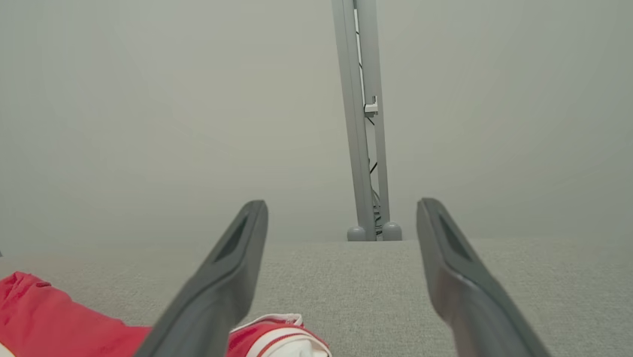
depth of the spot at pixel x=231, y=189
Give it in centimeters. 79.7 cm
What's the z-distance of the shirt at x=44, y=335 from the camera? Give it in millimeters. 297 mm
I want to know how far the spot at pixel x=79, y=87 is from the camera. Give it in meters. 0.782 m
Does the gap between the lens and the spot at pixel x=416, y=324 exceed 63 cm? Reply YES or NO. NO
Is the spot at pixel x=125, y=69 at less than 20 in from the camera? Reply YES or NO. NO
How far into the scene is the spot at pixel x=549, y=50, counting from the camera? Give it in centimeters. 58.8 cm
